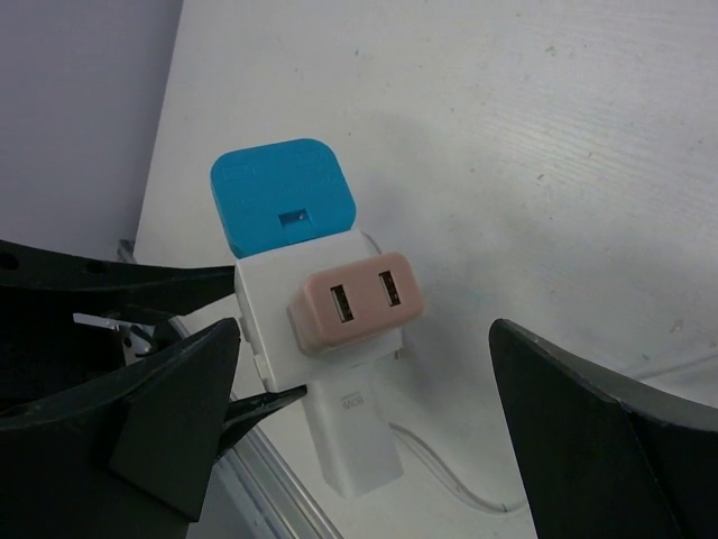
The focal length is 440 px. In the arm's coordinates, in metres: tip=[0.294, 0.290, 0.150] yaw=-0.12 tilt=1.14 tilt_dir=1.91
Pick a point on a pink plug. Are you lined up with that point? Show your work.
Pink plug: at (357, 300)
Going straight down, the gripper lands at: (366, 329)
Offset right in the picture ~ -0.003 m
Offset up in the picture ~ 0.010 m
Picture right, in the arm's axes = (cos(yaw), sin(yaw)) = (cos(-0.12), sin(-0.12)) = (0.993, -0.120)
Picture up, in the arm's axes = (-sin(yaw), cos(yaw)) = (0.120, 0.993)
Move = offset right * picture right + offset up * picture up = -0.003 * (0.993, -0.120) + 0.010 * (0.120, 0.993) = (-0.002, 0.010) m
Goal = tip + move = (0.294, 0.290) + (-0.002, 0.010) = (0.292, 0.300) m
Length of the move = sqrt((-0.002)**2 + 0.010**2) = 0.010 m
Lined up (within 0.02 m)? 0.010 < 0.02, so yes
